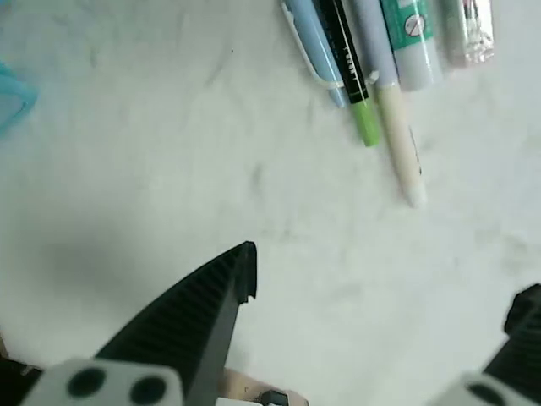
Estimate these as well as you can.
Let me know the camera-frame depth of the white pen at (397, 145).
0.221m
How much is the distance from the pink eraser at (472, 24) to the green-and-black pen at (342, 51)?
0.070m
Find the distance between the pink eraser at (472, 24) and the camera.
0.204m
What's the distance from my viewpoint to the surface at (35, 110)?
0.217m
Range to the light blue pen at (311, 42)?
0.206m
